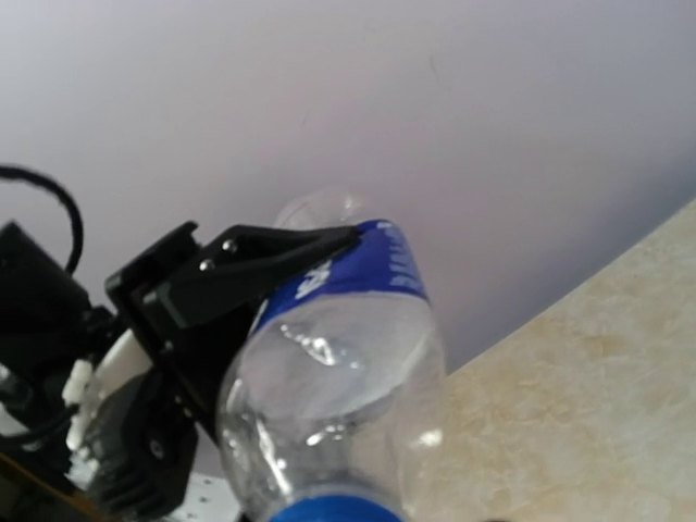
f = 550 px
### Which is further off, pixel (552, 224) or pixel (158, 86)?
My answer is pixel (552, 224).

### Could you figure out which of pixel (37, 198) and pixel (34, 44) is farther away?
I think pixel (37, 198).

### Which one's nearer, pixel (666, 111) or pixel (650, 388)?
Pixel (650, 388) sits closer.

### Pixel (502, 50) is how far from the camera?
It's roughly 52.3cm from the lens.

### What is the true 3D distance from pixel (650, 388) to pixel (502, 50)?
About 35.5cm apart.

